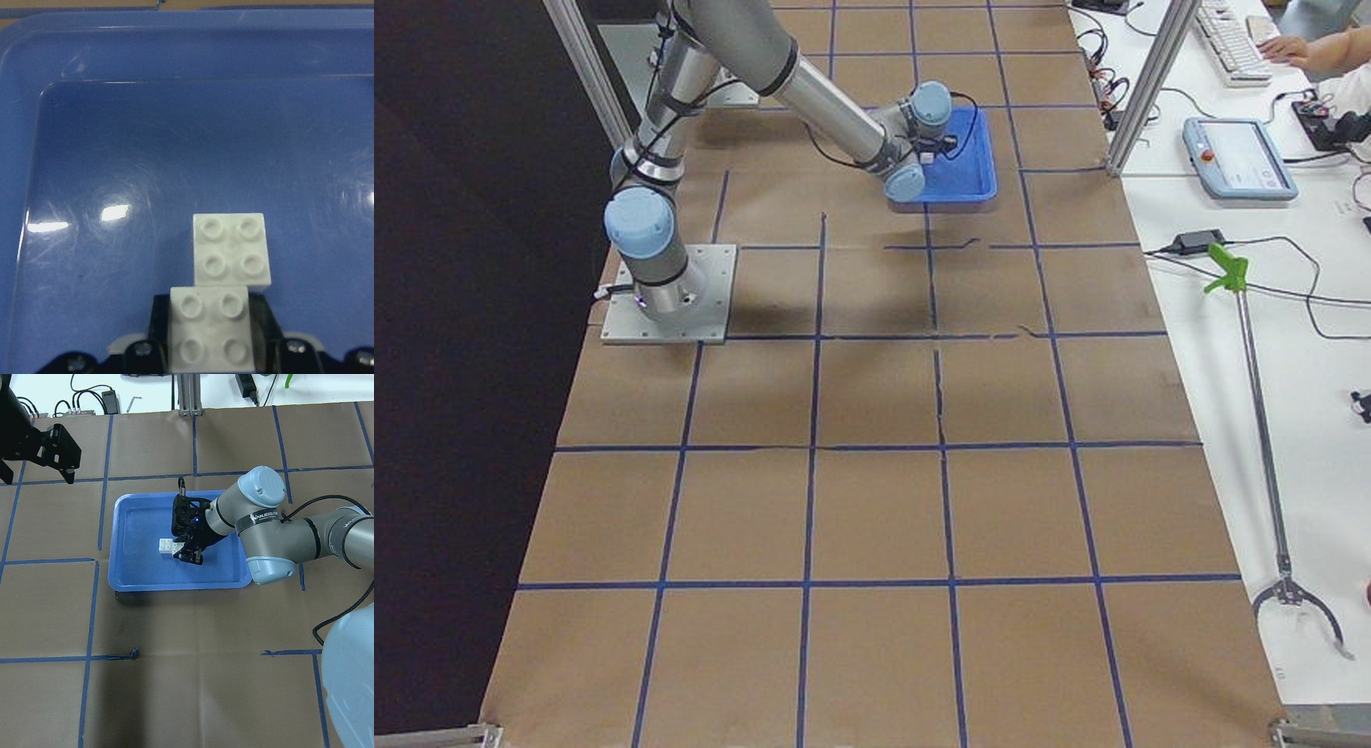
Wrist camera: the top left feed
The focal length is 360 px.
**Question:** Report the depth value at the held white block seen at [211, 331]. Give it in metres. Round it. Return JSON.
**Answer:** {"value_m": 0.14}

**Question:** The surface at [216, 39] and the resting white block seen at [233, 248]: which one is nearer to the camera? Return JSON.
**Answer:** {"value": "resting white block seen at [233, 248]"}

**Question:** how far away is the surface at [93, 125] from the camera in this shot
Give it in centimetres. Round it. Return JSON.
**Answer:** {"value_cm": 20}

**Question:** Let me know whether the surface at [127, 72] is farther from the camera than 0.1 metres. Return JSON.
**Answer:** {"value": true}

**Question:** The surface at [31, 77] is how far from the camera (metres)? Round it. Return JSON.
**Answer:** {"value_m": 0.20}

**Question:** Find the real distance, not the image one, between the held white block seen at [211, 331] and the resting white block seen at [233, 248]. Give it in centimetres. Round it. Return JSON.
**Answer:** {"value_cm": 4}

